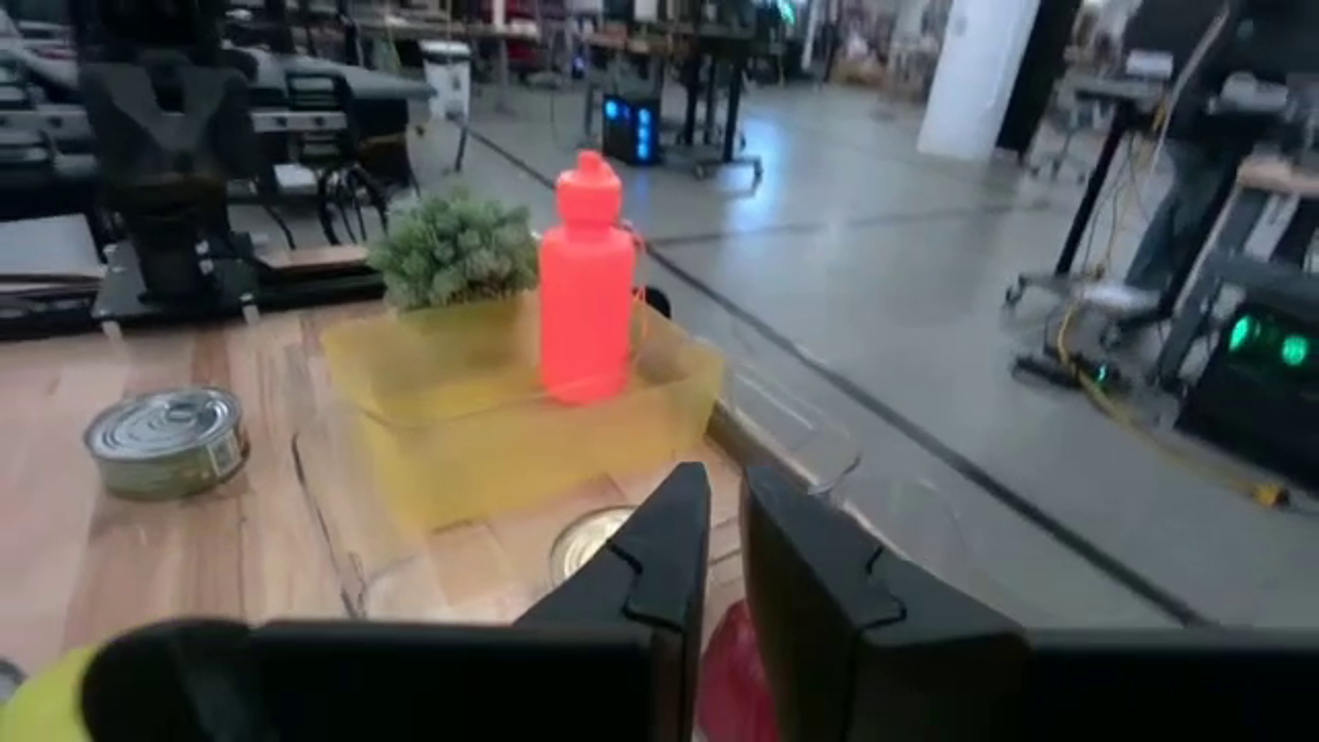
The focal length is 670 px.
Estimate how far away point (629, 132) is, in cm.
503.7
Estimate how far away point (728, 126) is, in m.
4.985
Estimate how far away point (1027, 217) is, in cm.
470.4
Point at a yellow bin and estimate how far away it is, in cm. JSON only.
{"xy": [479, 446], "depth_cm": 40.4}
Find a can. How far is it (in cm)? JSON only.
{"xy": [167, 442], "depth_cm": 42.0}
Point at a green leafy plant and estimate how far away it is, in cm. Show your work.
Location: (456, 250)
Opposite edges: (367, 260), (530, 236)
Apparent size = √((530 - 367)² + (260 - 236)²) = 165 px
True size ≈ 13.2 cm
Distance = focal length · true size / apparent size = 670 · 13.2 / 165 = 53.6 cm
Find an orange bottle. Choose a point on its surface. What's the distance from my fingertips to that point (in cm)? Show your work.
Where the fingertips would meet: pixel (725, 489), depth ≈ 10.9 cm
Orange bottle: pixel (588, 248), depth ≈ 49.5 cm
Ahead = object depth - fingertip depth = 49.5 - 10.9 = 38.6 cm
Right of the fingertips ≈ -6.4 cm
Down from the fingertips ≈ -11.2 cm
Distance = √(ahead² + right² + down²) = √(38.6² + (-6.4)² + (-11.2)²) = 40.7 cm
